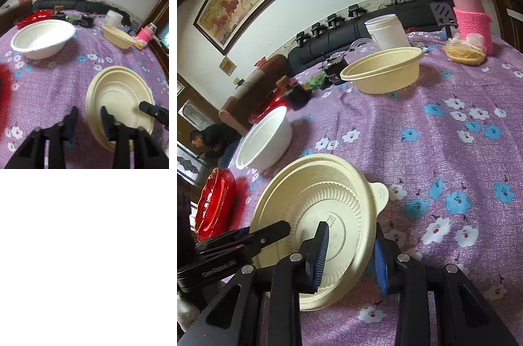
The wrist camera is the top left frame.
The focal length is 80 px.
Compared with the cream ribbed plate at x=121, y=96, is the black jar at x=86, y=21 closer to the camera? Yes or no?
no
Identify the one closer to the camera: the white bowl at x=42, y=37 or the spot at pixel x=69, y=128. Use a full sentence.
Between the white bowl at x=42, y=37 and the spot at pixel x=69, y=128, the one that comes first in depth is the spot at pixel x=69, y=128.
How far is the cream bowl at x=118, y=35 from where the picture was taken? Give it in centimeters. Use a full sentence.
The estimated depth of the cream bowl at x=118, y=35 from the camera is 18.8 cm.
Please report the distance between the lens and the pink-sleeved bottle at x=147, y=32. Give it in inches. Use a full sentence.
In camera coordinates, the pink-sleeved bottle at x=147, y=32 has a depth of 10.6 in.
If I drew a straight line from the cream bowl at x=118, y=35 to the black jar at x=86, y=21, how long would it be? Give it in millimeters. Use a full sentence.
The 3D distance between the cream bowl at x=118, y=35 and the black jar at x=86, y=21 comes to 153 mm.
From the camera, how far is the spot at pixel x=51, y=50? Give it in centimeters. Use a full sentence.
The estimated depth of the spot at pixel x=51, y=50 from the camera is 12.7 cm.
